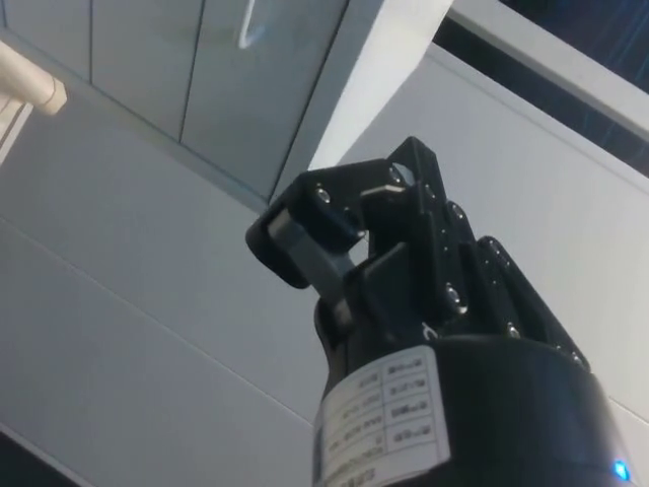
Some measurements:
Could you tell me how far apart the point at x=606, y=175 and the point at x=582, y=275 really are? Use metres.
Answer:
0.21 metres
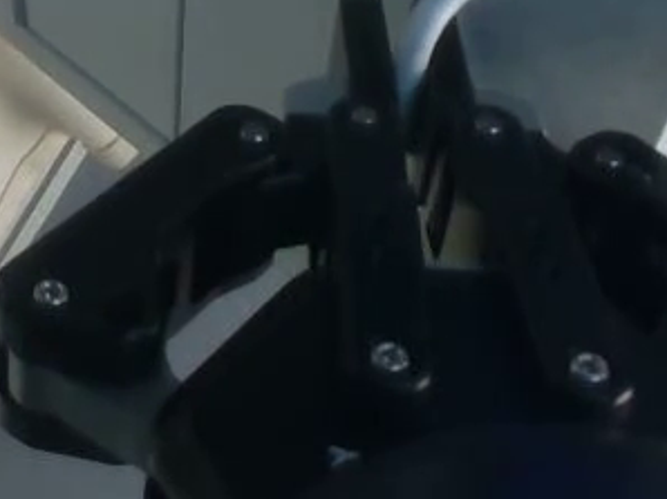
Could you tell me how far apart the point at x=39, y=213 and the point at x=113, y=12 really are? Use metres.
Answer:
0.34 metres
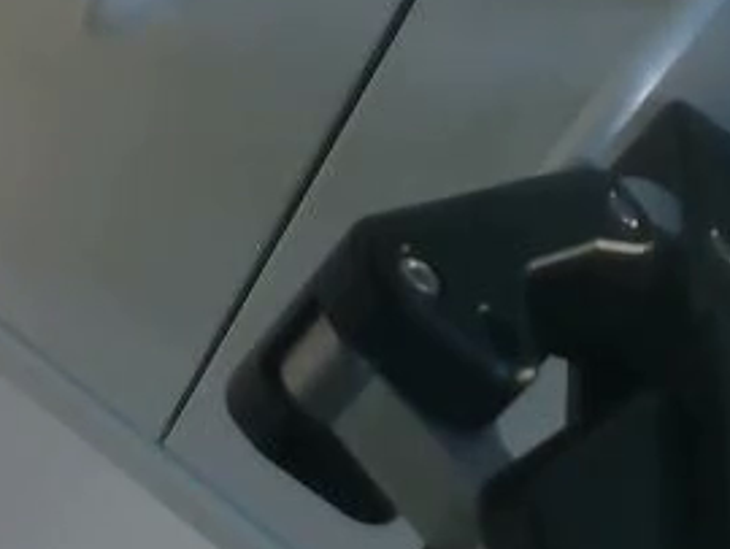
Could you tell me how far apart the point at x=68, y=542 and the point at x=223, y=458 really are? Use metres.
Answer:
0.92 metres
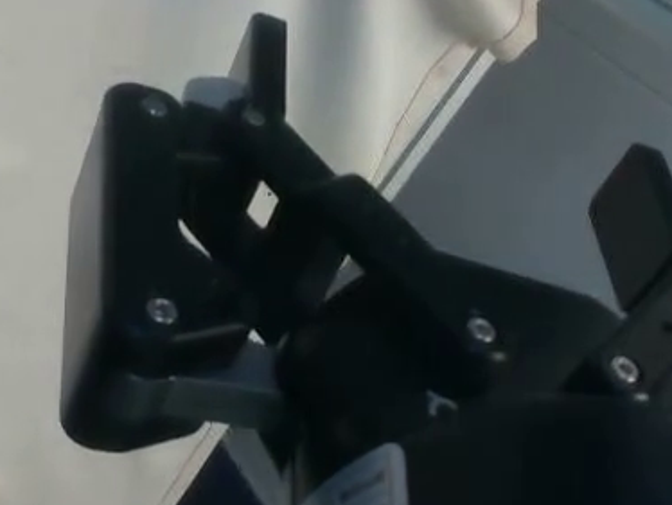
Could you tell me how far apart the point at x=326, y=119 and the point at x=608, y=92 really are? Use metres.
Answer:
0.78 metres
